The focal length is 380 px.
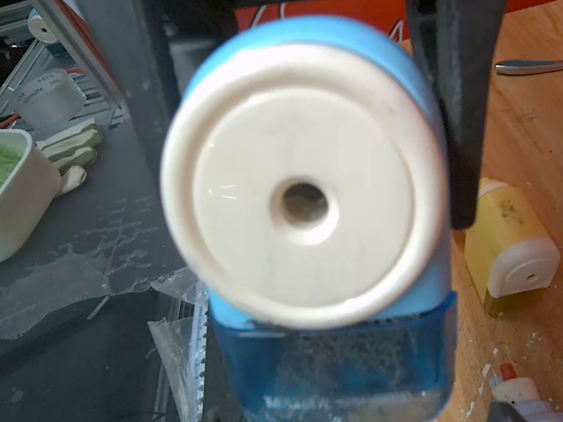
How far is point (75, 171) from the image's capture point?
22.48 inches

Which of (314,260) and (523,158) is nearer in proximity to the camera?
(314,260)

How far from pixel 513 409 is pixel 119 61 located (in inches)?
4.46

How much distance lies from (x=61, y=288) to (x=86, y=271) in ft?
0.09

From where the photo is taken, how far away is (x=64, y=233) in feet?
1.71

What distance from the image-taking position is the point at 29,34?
0.97 metres

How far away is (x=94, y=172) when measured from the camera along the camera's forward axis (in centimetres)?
58.0

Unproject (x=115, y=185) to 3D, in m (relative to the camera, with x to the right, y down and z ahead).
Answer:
(-0.209, -0.031, 0.549)

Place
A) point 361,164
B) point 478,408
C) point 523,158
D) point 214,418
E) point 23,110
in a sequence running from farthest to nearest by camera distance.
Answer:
point 23,110, point 523,158, point 478,408, point 214,418, point 361,164

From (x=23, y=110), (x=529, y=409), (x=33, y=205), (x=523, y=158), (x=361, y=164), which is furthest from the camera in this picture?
(x=23, y=110)

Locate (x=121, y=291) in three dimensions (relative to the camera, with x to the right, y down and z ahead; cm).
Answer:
(-16.1, 7.9, 43.6)

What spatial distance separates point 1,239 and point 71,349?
0.571 ft

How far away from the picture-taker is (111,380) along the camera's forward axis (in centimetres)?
37.6

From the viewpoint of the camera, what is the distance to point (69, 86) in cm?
70.9

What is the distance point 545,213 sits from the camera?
0.33 meters

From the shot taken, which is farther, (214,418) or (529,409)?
(529,409)

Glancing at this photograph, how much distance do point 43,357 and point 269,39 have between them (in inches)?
17.76

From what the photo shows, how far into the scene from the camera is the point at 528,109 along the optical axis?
0.41 metres

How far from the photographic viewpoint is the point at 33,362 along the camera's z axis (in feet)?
1.37

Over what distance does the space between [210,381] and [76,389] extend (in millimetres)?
128

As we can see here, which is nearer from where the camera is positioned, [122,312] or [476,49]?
[476,49]

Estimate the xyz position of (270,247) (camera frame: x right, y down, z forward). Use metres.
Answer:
(-0.001, 0.006, 0.064)

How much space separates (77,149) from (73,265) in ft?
0.63
